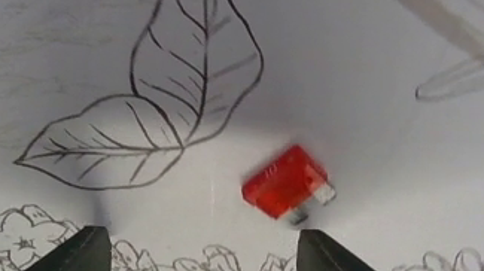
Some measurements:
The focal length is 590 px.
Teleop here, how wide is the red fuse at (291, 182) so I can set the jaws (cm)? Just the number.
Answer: 1.9
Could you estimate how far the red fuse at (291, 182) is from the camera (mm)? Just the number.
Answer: 145
